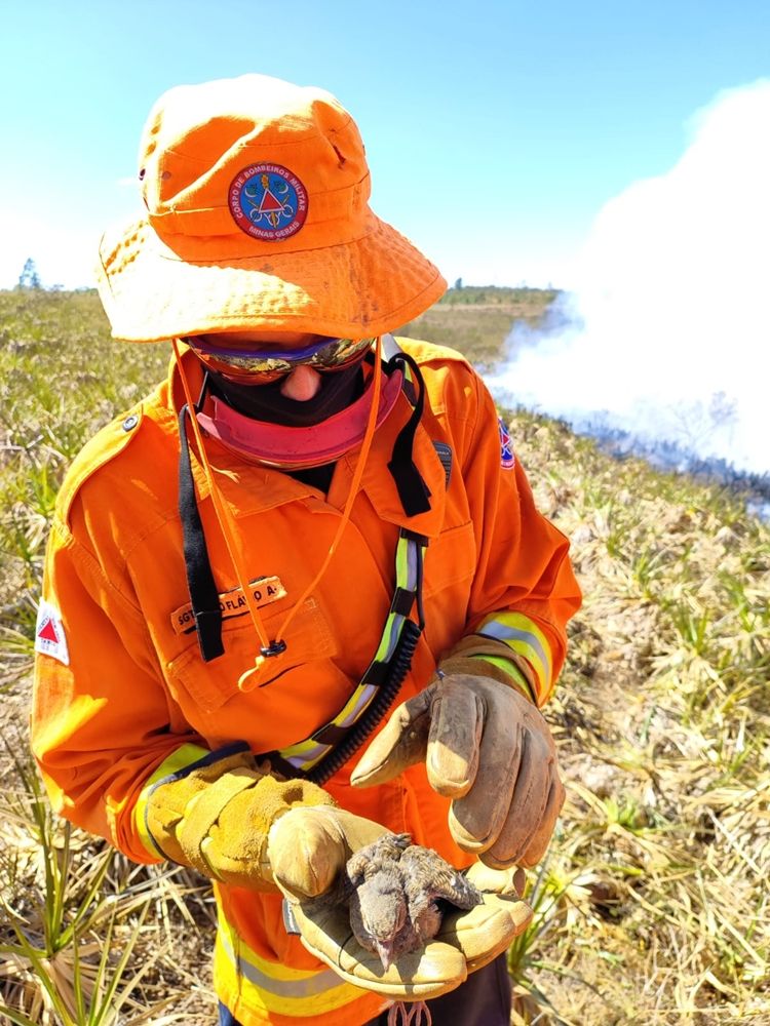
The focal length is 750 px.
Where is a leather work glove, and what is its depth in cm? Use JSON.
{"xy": [417, 965], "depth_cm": 58.6}
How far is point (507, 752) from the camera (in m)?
0.669
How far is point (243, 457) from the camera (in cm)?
71.2
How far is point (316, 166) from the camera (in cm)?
59.9
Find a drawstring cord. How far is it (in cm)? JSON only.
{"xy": [230, 526], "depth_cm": 69.5}
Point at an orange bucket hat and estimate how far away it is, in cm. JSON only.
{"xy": [258, 223], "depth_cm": 59.9}
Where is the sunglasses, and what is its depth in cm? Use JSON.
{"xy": [278, 358], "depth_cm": 64.5}
